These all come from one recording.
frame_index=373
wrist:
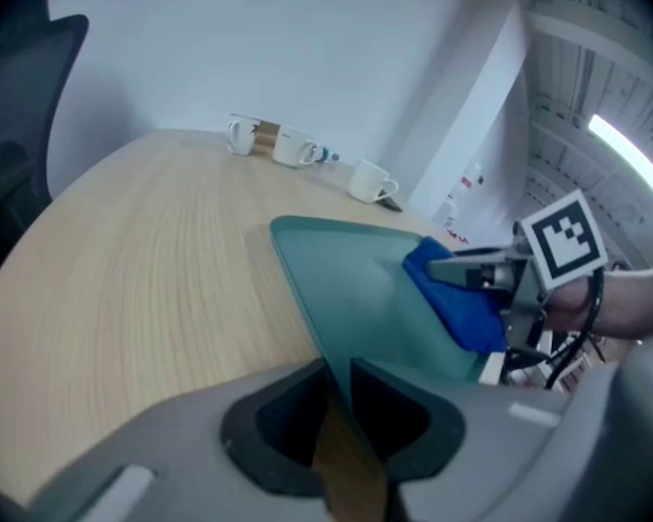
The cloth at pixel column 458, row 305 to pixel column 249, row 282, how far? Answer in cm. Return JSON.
{"result_cm": 22}
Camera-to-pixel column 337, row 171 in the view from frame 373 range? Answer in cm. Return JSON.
{"result_cm": 65}
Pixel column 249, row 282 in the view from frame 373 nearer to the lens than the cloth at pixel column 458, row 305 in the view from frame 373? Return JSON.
{"result": true}
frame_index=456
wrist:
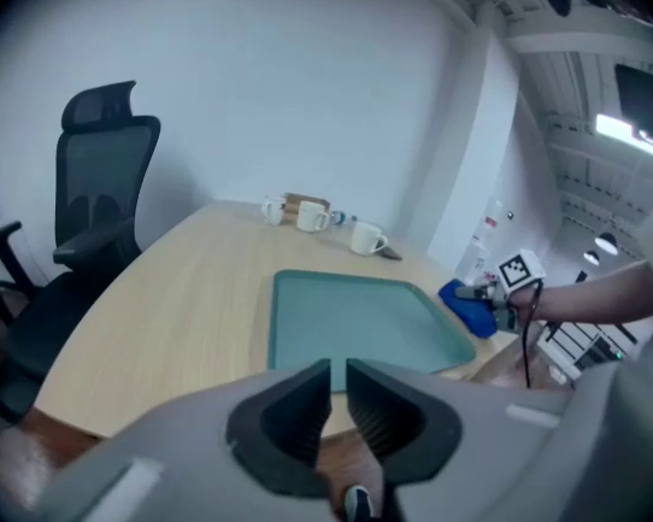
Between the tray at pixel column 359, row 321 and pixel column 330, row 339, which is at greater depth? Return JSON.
{"result": "tray at pixel column 359, row 321"}
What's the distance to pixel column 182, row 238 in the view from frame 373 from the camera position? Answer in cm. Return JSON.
{"result_cm": 14}
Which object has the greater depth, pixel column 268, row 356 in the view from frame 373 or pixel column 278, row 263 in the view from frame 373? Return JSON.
{"result": "pixel column 278, row 263 in the view from frame 373"}
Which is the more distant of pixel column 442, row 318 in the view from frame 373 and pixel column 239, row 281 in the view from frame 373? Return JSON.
{"result": "pixel column 442, row 318 in the view from frame 373"}
